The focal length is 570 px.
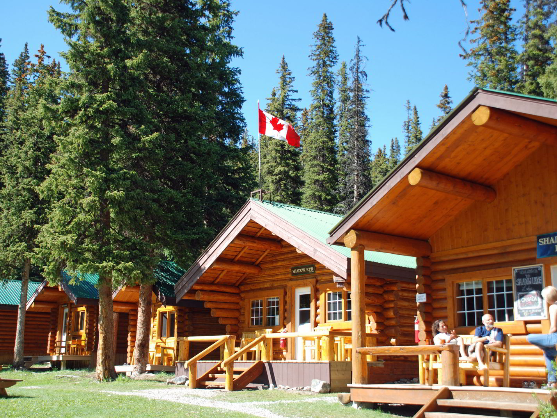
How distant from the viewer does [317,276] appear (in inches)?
670

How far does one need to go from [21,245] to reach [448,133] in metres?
19.7

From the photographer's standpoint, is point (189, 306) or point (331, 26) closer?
point (189, 306)

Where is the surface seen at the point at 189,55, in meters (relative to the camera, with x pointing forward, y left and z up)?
(24.59, 3.84, 6.60)

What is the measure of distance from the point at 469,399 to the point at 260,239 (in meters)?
10.2

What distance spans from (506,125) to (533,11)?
5.76 m

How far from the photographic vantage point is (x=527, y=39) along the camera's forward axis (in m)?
30.9

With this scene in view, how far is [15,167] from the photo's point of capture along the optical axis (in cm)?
2577

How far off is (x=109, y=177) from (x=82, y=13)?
5520mm

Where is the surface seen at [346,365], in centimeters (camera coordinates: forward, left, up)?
(1355, -162, -370)

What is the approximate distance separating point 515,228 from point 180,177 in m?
14.9

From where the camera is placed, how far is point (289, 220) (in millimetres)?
15447

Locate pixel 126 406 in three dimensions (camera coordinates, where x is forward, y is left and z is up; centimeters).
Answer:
(1104, 295, -381)

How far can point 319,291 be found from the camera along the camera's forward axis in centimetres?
1690

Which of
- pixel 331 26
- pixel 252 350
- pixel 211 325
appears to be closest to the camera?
pixel 252 350

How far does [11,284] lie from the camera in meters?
32.4

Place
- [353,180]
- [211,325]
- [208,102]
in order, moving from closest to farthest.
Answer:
[211,325]
[208,102]
[353,180]

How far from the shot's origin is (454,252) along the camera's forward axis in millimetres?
12728

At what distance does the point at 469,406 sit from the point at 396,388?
1.45 meters

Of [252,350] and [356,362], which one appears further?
[252,350]

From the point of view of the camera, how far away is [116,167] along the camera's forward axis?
1878cm

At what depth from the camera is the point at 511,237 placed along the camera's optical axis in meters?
11.7

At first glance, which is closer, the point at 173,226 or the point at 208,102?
the point at 173,226
